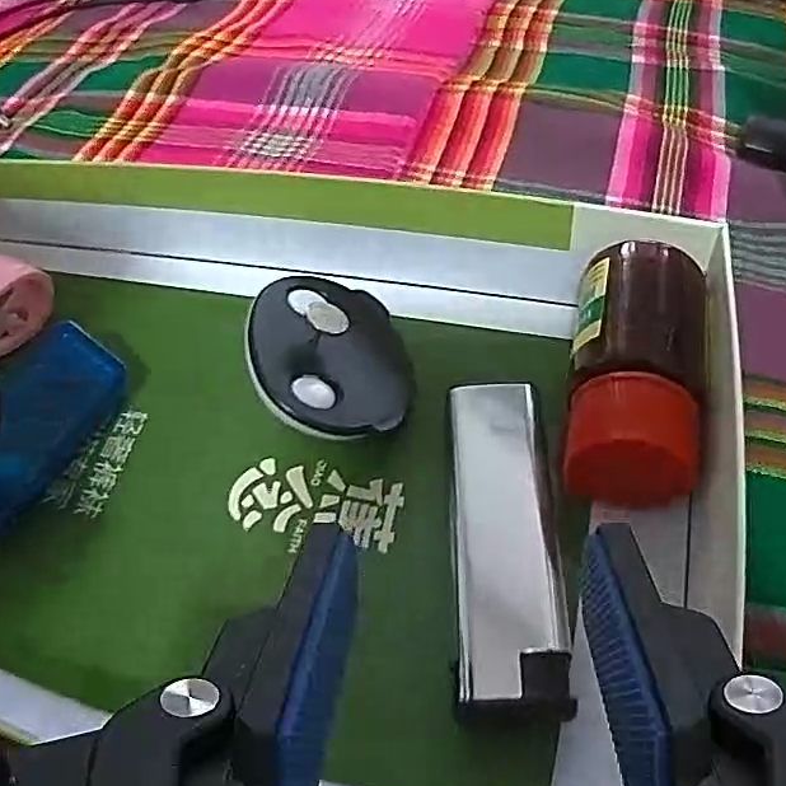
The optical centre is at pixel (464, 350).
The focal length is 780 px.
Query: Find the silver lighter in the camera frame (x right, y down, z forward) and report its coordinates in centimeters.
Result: [0.9, 3.9, 15.3]
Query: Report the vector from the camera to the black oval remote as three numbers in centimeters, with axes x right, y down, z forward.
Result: [-3.1, 0.1, 17.4]
